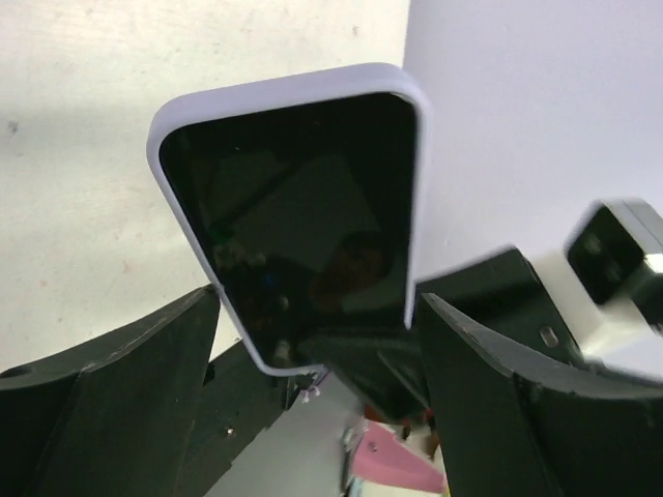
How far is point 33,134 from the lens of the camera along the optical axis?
212 millimetres

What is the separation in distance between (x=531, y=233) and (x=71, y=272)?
667 mm

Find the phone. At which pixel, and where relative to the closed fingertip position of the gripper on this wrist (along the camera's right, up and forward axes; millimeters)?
(300, 217), offset (-4, 28, -19)

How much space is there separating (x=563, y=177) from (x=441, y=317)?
0.63 m

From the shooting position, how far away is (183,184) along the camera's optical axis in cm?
11.3

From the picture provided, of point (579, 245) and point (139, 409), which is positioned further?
point (579, 245)

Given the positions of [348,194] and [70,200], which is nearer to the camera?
[348,194]

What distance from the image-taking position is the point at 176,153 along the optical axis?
0.10 m

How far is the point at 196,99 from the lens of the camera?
10.1 centimetres

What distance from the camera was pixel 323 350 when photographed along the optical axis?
185 millimetres

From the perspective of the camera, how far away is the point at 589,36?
0.56m

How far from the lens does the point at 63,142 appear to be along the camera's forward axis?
8.90 inches

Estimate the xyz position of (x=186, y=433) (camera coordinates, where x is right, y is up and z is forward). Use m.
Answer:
(-0.043, -0.054, 0.121)

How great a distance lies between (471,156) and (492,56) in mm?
154

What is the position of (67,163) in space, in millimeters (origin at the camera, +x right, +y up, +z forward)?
(-150, 52, 231)

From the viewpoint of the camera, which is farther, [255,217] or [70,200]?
[70,200]

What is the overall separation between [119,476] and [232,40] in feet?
1.05

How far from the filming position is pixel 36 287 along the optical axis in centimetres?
23.2
